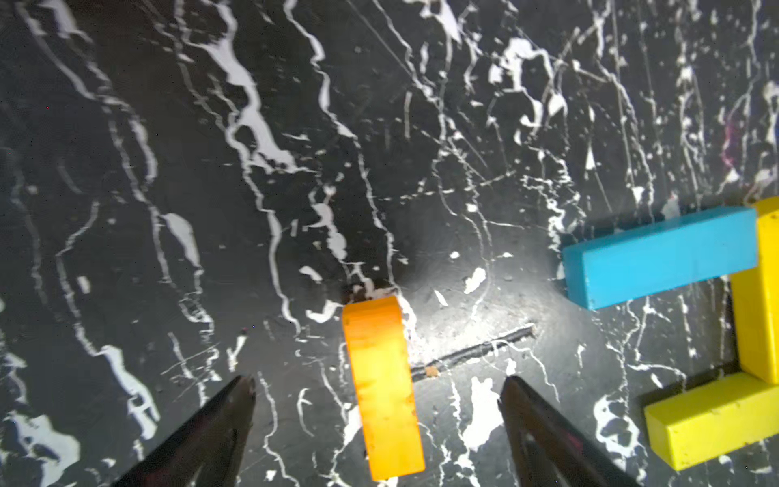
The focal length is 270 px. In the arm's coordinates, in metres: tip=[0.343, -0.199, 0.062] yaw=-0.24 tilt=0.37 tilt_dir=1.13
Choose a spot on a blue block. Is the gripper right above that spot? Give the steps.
Blue block: at (659, 257)
Spot straight below the gripper: (376, 344)
Gap right in the picture ~ 0.138 m
Gap up in the picture ~ 0.036 m
Picture right, in the arm's axes = (cos(yaw), sin(yaw)) = (cos(-0.24), sin(-0.24)) = (0.971, -0.238)
Picture up, in the arm's axes = (-sin(yaw), cos(yaw)) = (0.238, 0.971)
Move = gap right * picture right + gap up * picture up = 0.138 * (0.971, -0.238) + 0.036 * (0.238, 0.971) = (0.143, 0.002) m
Target = tip + move = (0.343, -0.199) + (0.143, 0.002) = (0.486, -0.197) m
Length of the move = sqrt(0.143**2 + 0.002**2) = 0.143 m
Lined up (within 0.02 m)? 0.143 >= 0.02, so no
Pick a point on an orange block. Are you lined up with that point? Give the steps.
Orange block: at (382, 388)
Spot straight below the gripper: (376, 344)
Gap right in the picture ~ 0.003 m
Gap up in the picture ~ -0.021 m
Picture right, in the arm's axes = (cos(yaw), sin(yaw)) = (cos(-0.24), sin(-0.24)) = (0.971, -0.238)
Picture up, in the arm's axes = (-sin(yaw), cos(yaw)) = (0.238, 0.971)
Move = gap right * picture right + gap up * picture up = 0.003 * (0.971, -0.238) + (-0.021) * (0.238, 0.971) = (-0.002, -0.021) m
Target = tip + move = (0.343, -0.199) + (-0.002, -0.021) = (0.341, -0.220) m
Length of the move = sqrt((-0.002)**2 + (-0.021)**2) = 0.021 m
Lined up (within 0.02 m)? 0.021 >= 0.02, so no
